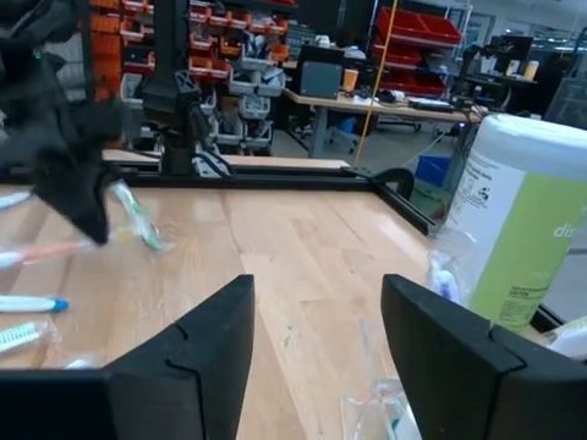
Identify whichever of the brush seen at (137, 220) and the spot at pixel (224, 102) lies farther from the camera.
The spot at pixel (224, 102)
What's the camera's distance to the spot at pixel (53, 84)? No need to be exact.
0.4 m
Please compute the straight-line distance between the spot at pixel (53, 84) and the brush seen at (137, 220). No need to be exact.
0.2 m
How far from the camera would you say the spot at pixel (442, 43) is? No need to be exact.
3.8 m
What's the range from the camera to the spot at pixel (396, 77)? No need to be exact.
3.8 m
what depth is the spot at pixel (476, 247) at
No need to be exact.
0.4 m
